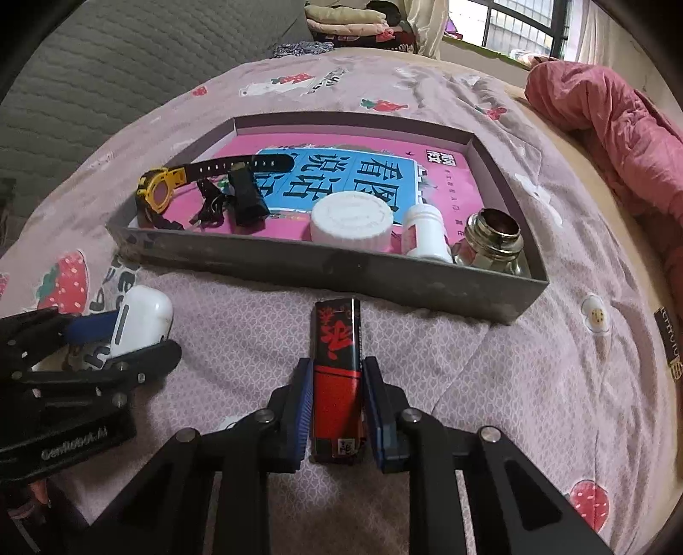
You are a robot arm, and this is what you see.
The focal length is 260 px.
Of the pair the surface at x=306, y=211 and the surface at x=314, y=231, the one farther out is the surface at x=306, y=211.
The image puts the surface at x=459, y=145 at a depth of 0.240 m.
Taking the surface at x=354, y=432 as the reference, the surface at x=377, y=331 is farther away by 0.025 m.
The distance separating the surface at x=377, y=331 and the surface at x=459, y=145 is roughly 0.253 m.
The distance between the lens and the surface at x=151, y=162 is 0.251 m.
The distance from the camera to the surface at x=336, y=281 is 0.132 m.
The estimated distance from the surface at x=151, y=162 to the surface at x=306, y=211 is 0.273 m.
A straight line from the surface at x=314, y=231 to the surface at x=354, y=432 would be 0.107 m long.
